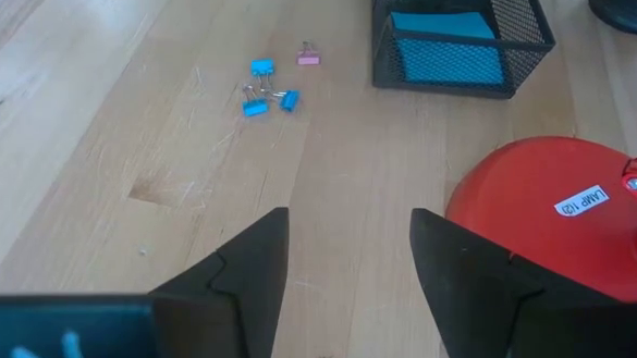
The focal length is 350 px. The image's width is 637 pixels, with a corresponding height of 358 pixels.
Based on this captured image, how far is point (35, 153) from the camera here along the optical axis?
0.216 metres

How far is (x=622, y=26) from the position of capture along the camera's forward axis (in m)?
0.311

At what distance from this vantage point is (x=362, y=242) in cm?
20.8

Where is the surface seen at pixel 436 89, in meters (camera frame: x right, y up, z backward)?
(0.085, 0.065, -0.260)

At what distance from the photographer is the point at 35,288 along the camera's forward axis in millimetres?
181

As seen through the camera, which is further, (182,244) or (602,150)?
(602,150)

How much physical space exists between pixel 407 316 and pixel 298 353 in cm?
6.0

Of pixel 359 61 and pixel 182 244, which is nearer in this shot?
pixel 182 244

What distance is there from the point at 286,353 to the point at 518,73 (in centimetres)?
22.9

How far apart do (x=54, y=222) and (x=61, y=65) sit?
12.5 centimetres

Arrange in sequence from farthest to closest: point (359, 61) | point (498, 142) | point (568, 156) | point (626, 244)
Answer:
point (359, 61) > point (498, 142) > point (568, 156) > point (626, 244)

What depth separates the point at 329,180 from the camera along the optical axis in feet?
0.737

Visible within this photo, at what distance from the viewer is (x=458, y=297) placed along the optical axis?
3.10 inches

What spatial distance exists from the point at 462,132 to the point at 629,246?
0.364 feet

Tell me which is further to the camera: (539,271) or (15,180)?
(15,180)

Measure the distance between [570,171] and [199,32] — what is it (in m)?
0.274

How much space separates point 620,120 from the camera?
0.267 m

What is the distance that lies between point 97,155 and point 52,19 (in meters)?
0.142

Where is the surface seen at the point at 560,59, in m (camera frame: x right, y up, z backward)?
(0.199, 0.099, -0.294)

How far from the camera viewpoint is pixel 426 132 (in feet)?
0.813

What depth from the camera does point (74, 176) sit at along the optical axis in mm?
211

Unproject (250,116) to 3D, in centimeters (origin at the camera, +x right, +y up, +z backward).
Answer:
(-4.6, 4.2, -24.2)

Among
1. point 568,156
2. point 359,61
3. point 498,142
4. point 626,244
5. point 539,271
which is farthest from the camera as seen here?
point 359,61
